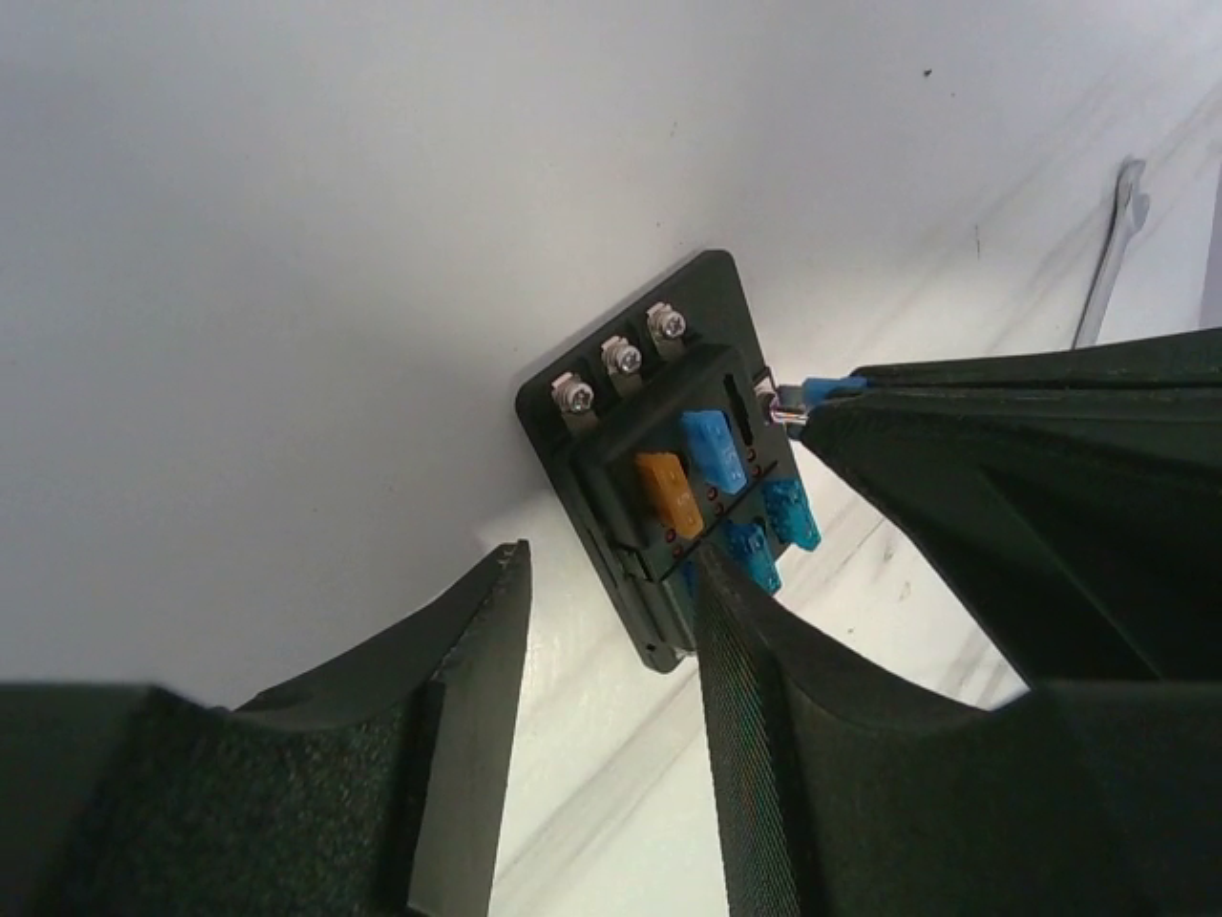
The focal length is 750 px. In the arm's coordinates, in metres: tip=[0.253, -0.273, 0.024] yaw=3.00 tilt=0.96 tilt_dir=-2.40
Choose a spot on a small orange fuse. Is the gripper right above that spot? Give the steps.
Small orange fuse: pixel (663, 478)
Spot straight below the gripper: (532, 534)
Gap right in the image ≈ 0.011 m
Gap up in the image ≈ 0.016 m
Image right, in the arm's axes = (cos(yaw), sin(yaw)) = (cos(3.00), sin(3.00)) = (-0.990, 0.141)
Image up, in the arm's axes = (-sin(yaw), cos(yaw)) = (-0.141, -0.990)
Move = gap right · image right + gap up · image up = 0.011 · (-0.990, 0.141) + 0.016 · (-0.141, -0.990) = (-0.013, -0.014) m
Target = tip + move = (0.253, -0.273) + (-0.013, -0.014) = (0.240, -0.287) m
Length of the move = √((-0.013)² + (-0.014)²) = 0.019 m
Lined up (within 0.02 m)? 0.019 < 0.02, so yes
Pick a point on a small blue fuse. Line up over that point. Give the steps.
Small blue fuse: pixel (745, 539)
Spot straight below the gripper: (532, 534)
Gap right in the image ≈ 0.039 m
Gap up in the image ≈ -0.003 m
Image right, in the arm's axes = (cos(yaw), sin(yaw)) = (cos(3.00), sin(3.00)) = (-0.990, 0.141)
Image up, in the arm's axes = (-sin(yaw), cos(yaw)) = (-0.141, -0.990)
Move = gap right · image right + gap up · image up = 0.039 · (-0.990, 0.141) + (-0.003) · (-0.141, -0.990) = (-0.038, 0.008) m
Target = tip + move = (0.253, -0.273) + (-0.038, 0.008) = (0.215, -0.265) m
Length of the move = √((-0.038)² + 0.008²) = 0.039 m
Lined up already (within 0.02 m)? 0.039 ≥ 0.02, so no
